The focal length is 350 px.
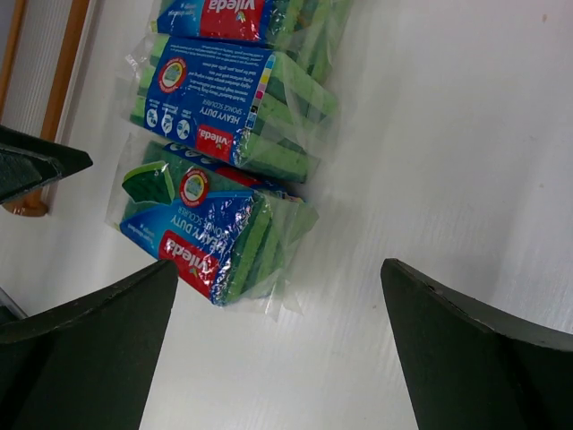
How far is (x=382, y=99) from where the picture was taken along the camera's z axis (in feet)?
0.729

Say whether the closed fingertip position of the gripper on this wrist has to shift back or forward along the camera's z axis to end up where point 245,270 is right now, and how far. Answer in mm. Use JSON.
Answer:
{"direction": "forward", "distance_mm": 62}

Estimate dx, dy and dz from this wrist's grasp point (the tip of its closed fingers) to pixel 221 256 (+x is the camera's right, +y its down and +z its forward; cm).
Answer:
(-3.4, 0.2, 5.4)

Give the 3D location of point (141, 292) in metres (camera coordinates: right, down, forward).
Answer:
(-0.047, 0.024, 0.115)

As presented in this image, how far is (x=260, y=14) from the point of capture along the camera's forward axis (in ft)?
0.642

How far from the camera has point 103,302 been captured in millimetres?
95

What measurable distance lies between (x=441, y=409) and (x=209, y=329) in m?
0.223

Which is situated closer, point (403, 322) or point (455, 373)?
point (455, 373)

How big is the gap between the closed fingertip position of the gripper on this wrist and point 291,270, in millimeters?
102

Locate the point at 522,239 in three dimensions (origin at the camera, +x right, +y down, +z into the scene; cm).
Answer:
(12.1, 1.1, 17.8)

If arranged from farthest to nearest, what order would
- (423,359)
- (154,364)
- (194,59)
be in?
(194,59) → (154,364) → (423,359)

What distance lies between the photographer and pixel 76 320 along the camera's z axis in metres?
0.083

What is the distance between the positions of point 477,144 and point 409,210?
51 mm

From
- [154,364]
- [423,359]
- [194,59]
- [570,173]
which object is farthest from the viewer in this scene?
[194,59]

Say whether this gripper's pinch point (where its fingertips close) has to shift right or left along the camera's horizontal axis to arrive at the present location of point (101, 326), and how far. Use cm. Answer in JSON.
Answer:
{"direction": "left", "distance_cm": 4.4}

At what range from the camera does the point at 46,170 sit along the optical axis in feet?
0.718

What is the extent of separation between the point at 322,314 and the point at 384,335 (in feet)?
0.139

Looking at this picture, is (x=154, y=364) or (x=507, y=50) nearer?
(x=154, y=364)

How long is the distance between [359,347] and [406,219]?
0.085m

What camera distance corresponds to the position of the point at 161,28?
0.781 ft

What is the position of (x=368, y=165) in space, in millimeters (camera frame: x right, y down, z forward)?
(52, -34, 224)

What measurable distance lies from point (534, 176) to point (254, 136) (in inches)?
5.73

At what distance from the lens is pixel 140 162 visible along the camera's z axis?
0.827 ft

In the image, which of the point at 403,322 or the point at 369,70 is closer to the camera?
the point at 403,322

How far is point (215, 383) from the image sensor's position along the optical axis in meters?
0.280

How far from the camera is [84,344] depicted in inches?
3.26

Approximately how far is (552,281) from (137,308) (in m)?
0.187
